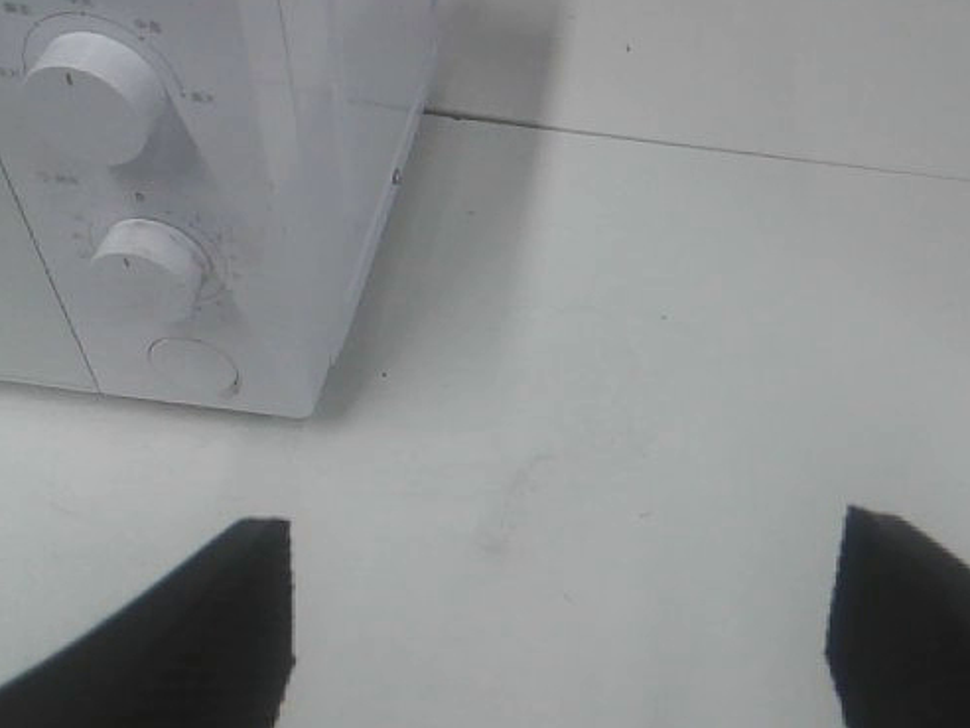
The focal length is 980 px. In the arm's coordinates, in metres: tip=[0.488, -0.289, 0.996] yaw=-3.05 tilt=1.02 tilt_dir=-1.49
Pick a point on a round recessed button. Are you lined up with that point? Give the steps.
Round recessed button: at (194, 367)
Where the gripper would land, going straight down: below the picture
Gap right in the picture ≈ -0.141 m
Gap up in the picture ≈ 0.189 m
Picture right, in the arm's axes = (cos(yaw), sin(yaw)) = (cos(-3.05), sin(-3.05)) = (-0.996, -0.091)
Picture up, in the arm's axes = (-sin(yaw), cos(yaw)) = (0.091, -0.996)
Move = gap right × picture right + gap up × picture up = -0.141 × (-0.996, -0.091) + 0.189 × (0.091, -0.996) = (0.158, -0.175) m
Goal = tip + move = (0.488, -0.289) + (0.158, -0.175) = (0.646, -0.464) m
Distance to move = √(0.158² + (-0.175)²) = 0.236 m
Lined up (within 0.02 m)? 0.236 ≥ 0.02, so no
